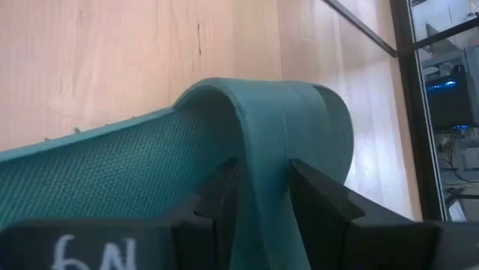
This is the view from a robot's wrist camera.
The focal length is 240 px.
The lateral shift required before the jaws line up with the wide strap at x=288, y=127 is 1.1 centimetres right.
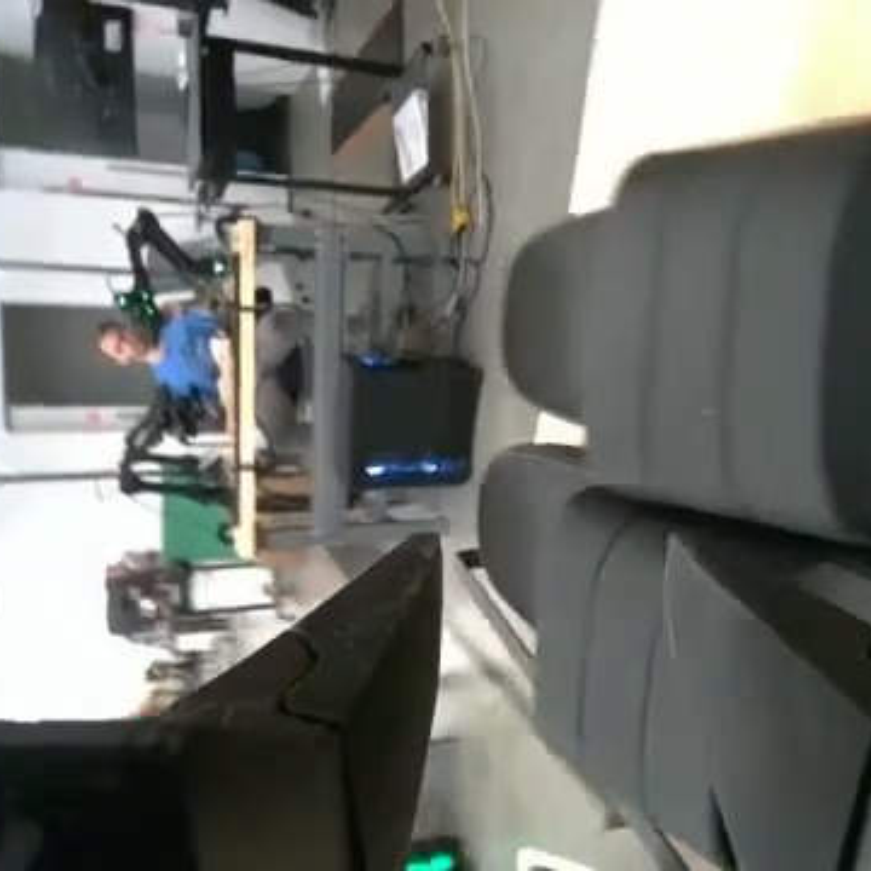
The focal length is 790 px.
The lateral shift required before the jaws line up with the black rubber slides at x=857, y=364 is 6.0 centimetres right.
